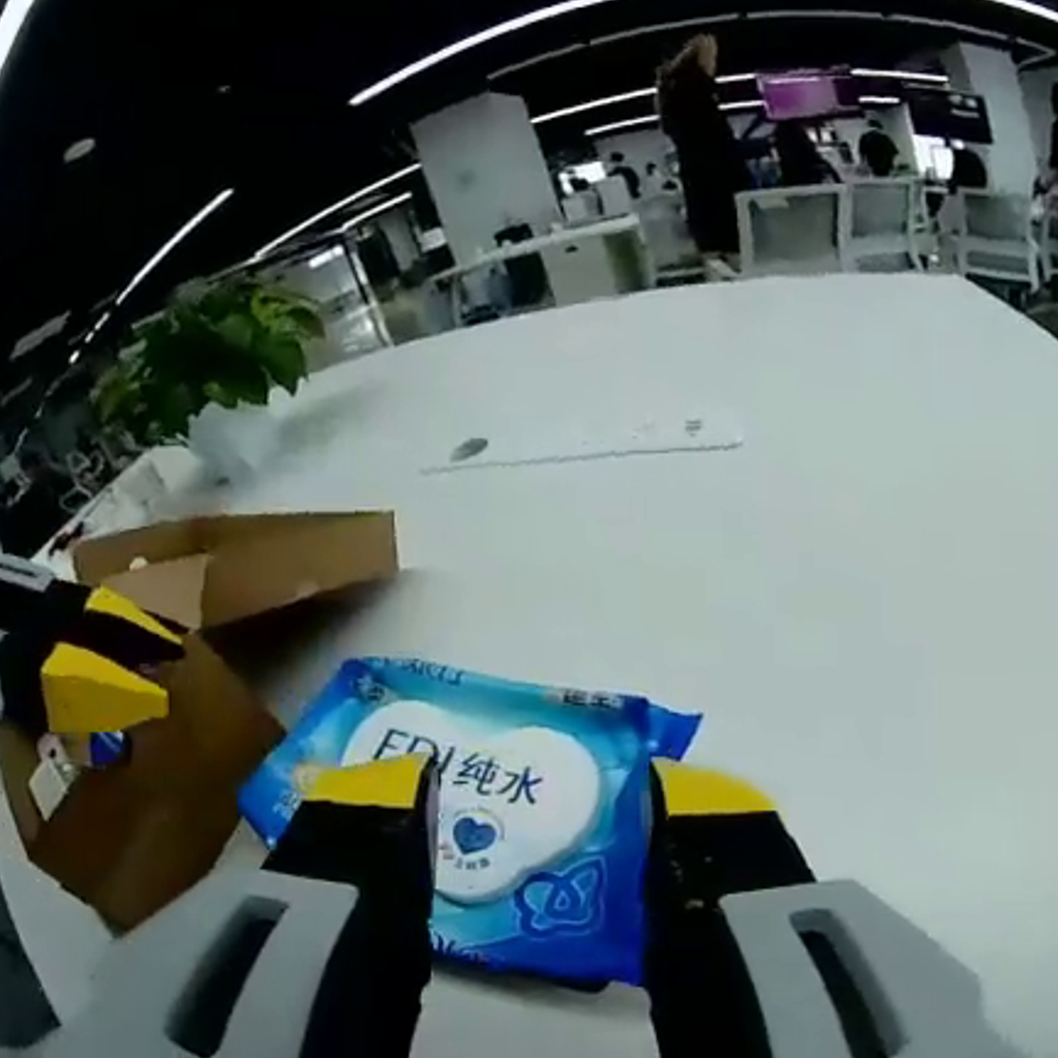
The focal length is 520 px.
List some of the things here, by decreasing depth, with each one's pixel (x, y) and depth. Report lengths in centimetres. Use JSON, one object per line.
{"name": "white desk", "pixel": [606, 258], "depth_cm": 271.7}
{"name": "white office chair", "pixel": [669, 243], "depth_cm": 261.5}
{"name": "white office chair", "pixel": [880, 236], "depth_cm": 174.5}
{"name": "white office chair", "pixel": [797, 228], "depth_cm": 150.8}
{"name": "green potted plant", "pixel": [224, 346], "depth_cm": 58.8}

